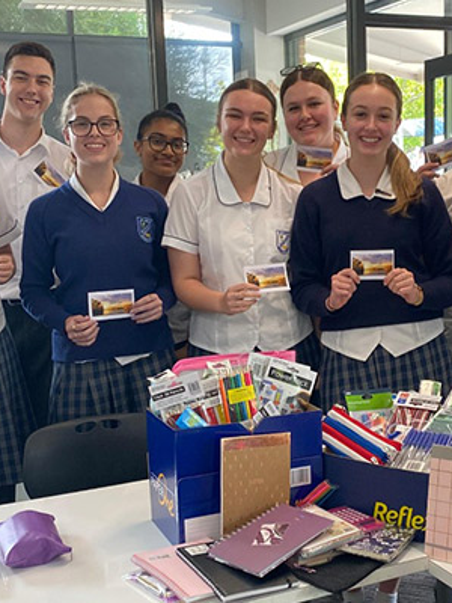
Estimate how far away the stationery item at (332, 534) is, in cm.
142.3
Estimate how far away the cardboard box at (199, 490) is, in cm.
150.6
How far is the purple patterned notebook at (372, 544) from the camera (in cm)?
145.2
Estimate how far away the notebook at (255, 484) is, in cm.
151.2
